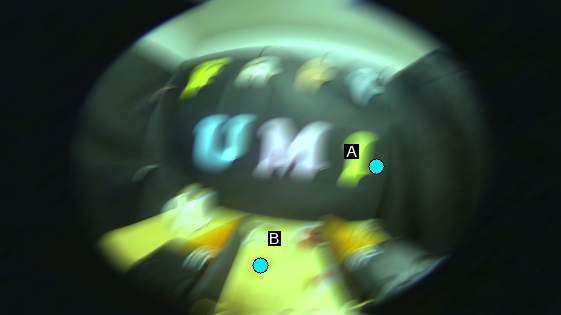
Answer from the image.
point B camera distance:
14.4 in
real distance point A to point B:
34.8 in
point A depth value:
31.0 in
